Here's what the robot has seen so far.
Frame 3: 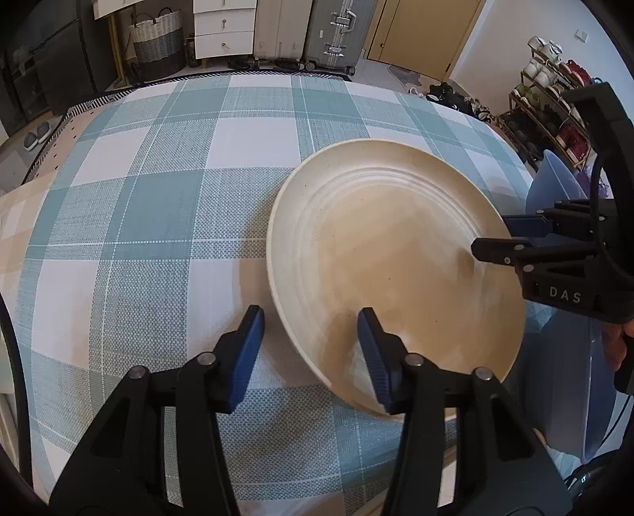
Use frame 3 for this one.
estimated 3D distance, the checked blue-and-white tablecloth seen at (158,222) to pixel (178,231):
2 cm
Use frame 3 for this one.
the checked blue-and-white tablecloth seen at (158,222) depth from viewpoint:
17 cm
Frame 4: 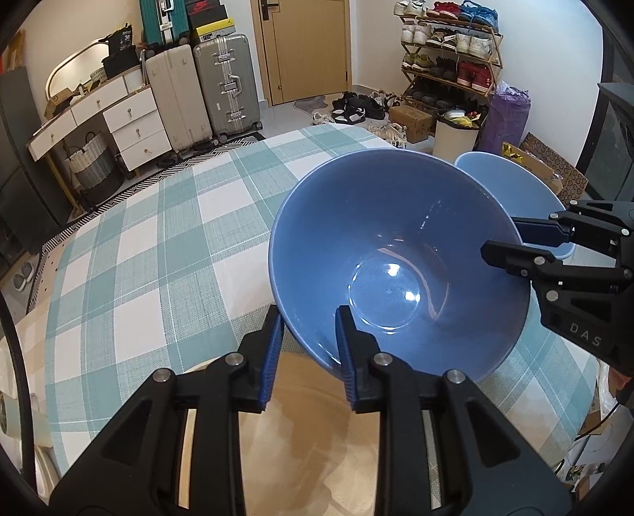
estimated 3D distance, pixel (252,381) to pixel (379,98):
276 cm
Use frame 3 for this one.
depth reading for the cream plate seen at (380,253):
17 cm
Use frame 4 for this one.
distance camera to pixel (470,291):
17 cm
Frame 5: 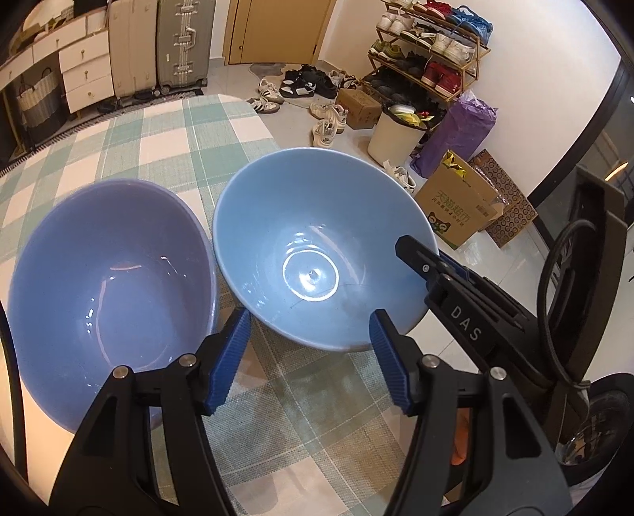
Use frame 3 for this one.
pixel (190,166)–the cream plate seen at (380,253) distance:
18 cm
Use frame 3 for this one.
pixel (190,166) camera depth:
20 cm
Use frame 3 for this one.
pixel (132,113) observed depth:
23 cm
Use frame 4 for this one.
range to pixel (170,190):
45 cm
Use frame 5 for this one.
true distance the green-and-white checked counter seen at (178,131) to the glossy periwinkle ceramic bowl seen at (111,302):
33 cm
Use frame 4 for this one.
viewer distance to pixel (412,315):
20 cm
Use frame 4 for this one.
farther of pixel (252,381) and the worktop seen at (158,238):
the worktop seen at (158,238)
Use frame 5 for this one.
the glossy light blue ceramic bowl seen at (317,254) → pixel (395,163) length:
148 cm
